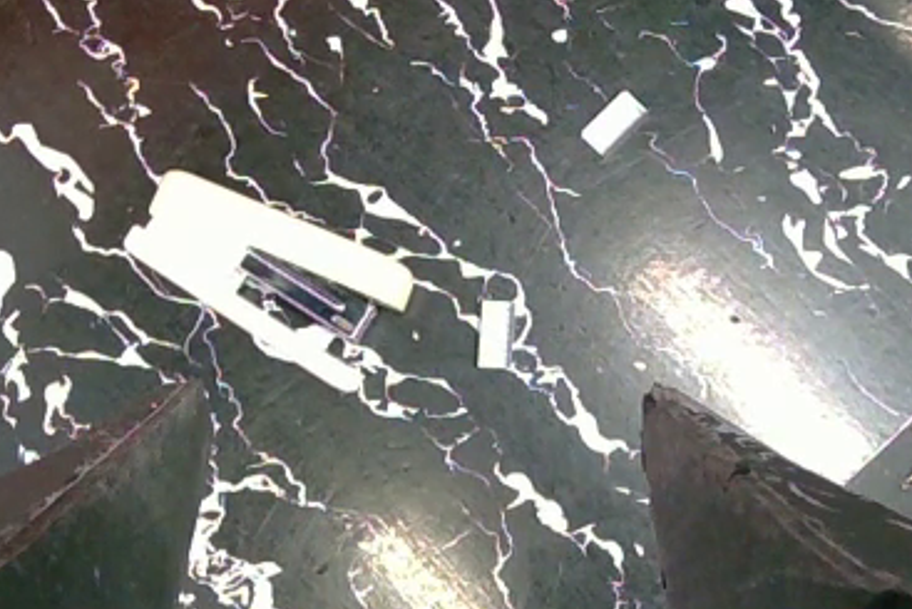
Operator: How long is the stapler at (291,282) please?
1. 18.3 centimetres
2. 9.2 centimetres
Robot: 2. 9.2 centimetres
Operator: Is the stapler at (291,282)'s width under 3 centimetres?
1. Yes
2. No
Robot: 2. No
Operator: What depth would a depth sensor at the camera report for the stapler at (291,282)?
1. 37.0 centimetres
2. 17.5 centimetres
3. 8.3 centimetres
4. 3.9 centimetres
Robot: 1. 37.0 centimetres
